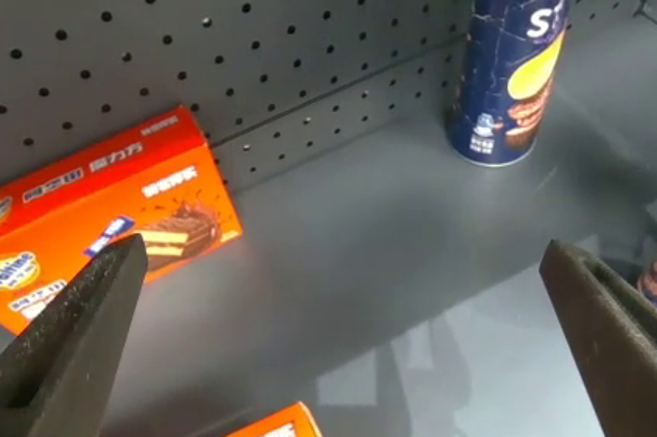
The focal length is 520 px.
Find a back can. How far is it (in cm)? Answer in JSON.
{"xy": [506, 75], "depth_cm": 31.9}
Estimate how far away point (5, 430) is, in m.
0.073
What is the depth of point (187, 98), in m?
0.326
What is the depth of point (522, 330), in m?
0.329
